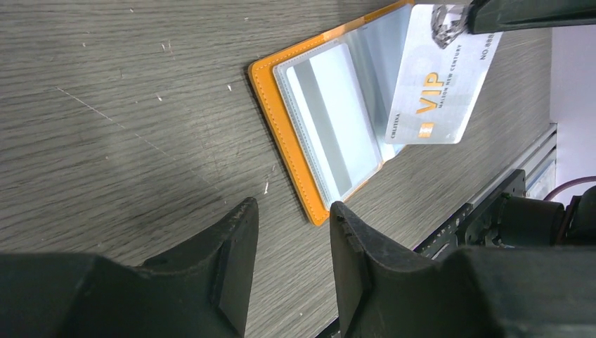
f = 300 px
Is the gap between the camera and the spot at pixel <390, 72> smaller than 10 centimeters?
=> no
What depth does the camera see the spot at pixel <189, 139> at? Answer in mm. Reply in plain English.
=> Relative to the camera, the spot at pixel <189, 139> sits at a depth of 143 millimeters.
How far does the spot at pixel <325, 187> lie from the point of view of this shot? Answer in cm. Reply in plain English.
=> In camera coordinates, the spot at pixel <325, 187> has a depth of 18.9 centimeters.
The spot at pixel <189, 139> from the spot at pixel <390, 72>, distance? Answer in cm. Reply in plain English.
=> A straight line from the spot at pixel <189, 139> to the spot at pixel <390, 72> would be 14.8 centimeters long.
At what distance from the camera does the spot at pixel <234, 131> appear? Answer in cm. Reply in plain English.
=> The spot at pixel <234, 131> sits 15.7 centimeters from the camera.
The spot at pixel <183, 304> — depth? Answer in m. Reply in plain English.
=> The range from the camera to the spot at pixel <183, 304> is 0.053 meters.
